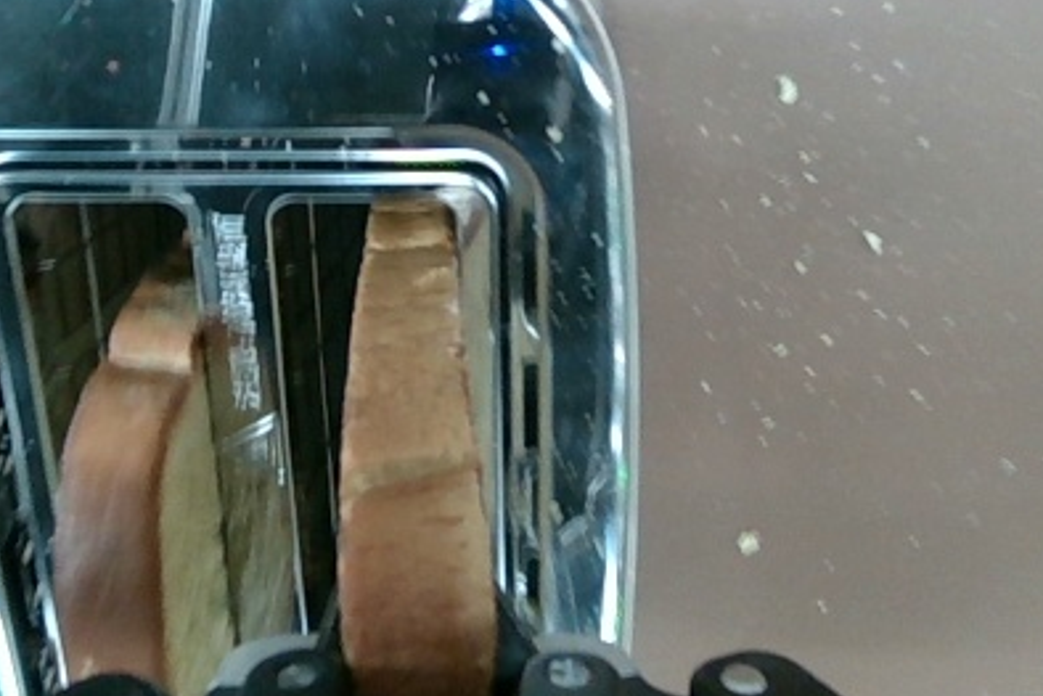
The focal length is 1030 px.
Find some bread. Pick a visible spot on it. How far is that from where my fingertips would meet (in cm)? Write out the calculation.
Where the fingertips would meet: pixel (423, 592), depth ≈ 16.4 cm
Bread: pixel (416, 602), depth ≈ 11.1 cm
Ahead = object depth − fingertip depth = 11.1 − 16.4 = -5.3 cm
Right of the fingertips ≈ 0.3 cm
Down from the fingertips ≈ -1.9 cm
Straight-line distance = √(ahead² + right² + down²) = √((-5.3)² + 0.3² + (-1.9)²) = 5.6 cm
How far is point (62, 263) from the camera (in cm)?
21.2
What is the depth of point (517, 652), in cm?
11.4
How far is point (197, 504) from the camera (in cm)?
19.2
